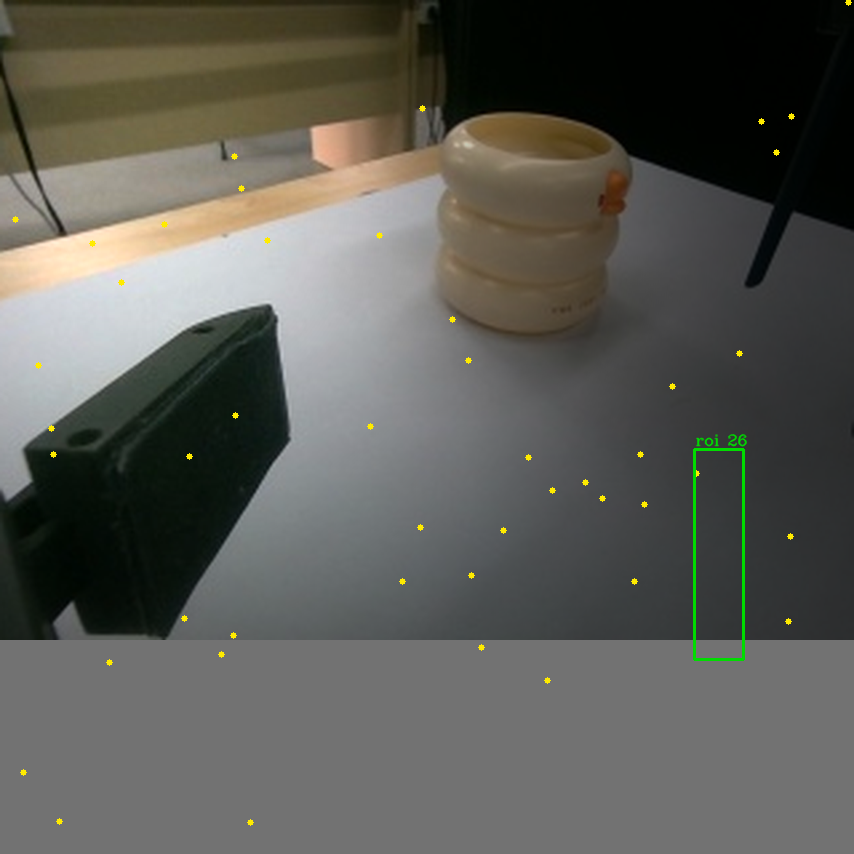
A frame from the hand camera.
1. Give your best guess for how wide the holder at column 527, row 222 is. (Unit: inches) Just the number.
3.8
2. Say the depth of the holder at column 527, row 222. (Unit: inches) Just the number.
11.2
